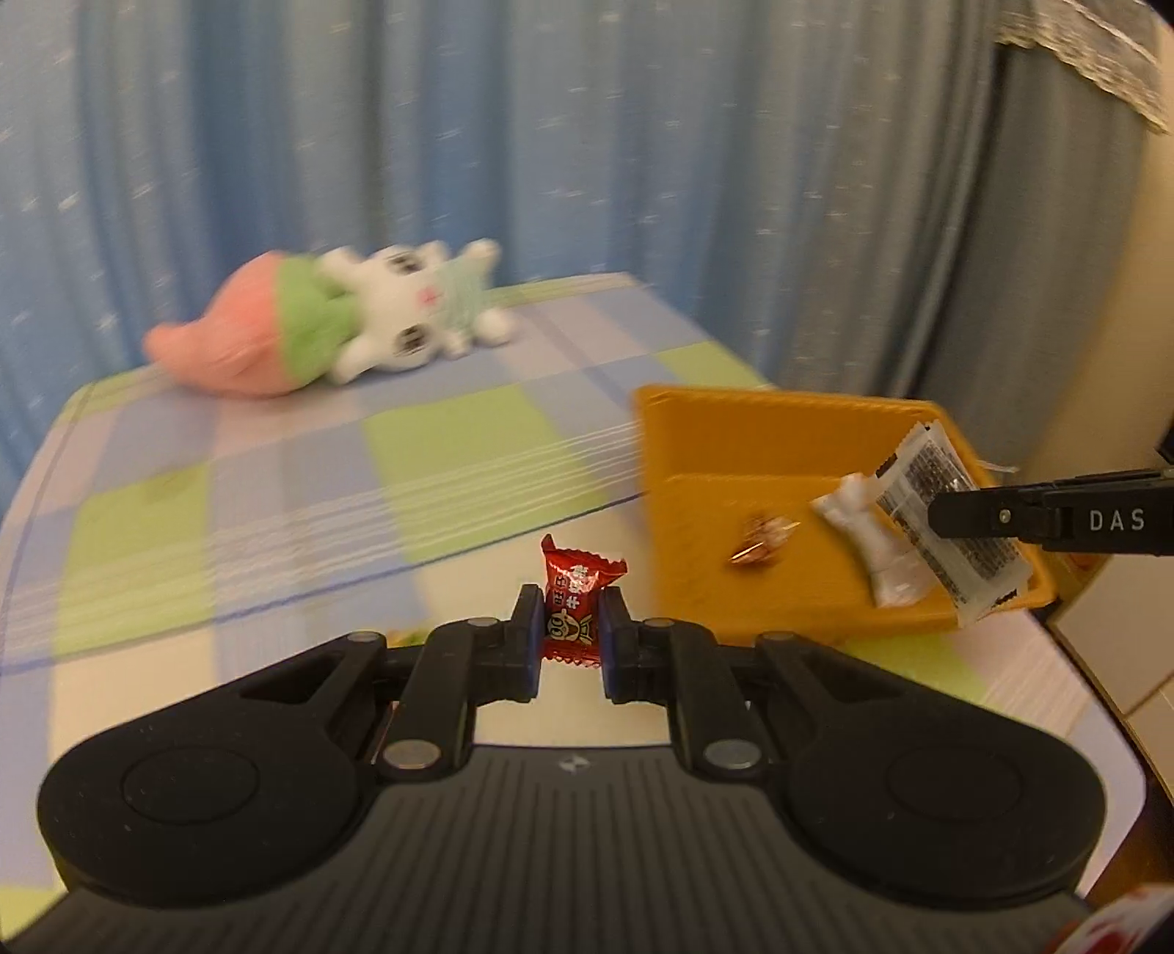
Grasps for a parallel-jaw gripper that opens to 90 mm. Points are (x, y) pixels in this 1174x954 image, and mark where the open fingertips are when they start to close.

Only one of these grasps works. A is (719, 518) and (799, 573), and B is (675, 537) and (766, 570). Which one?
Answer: A

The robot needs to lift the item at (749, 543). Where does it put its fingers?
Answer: [[729, 534], [792, 562]]

